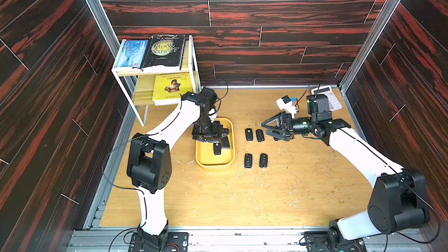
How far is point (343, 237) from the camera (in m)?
0.636
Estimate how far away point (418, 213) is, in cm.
44.4
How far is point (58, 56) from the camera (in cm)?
71.0
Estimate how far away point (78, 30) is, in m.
0.802
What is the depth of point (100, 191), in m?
0.917
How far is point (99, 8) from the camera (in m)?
0.883
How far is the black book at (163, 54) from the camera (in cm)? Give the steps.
Edge pixels: (144, 54), (182, 54)
Actual span ~ 15.1 cm
Apparent span = 182 - 144 = 38 px
Focal length ~ 220 px
Depth = focal length * actual span / apparent span = 220 * 15.1 / 38 = 87.4 cm
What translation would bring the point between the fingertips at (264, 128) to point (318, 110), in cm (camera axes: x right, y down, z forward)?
15.0, -6.5, -10.8
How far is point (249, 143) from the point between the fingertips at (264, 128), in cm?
25.5
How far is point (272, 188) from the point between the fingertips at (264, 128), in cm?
27.4
